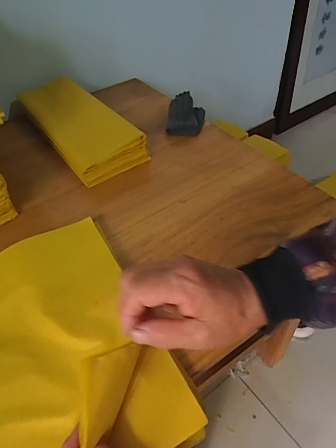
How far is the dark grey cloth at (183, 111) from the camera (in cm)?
65.0
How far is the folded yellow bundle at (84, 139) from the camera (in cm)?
62.1
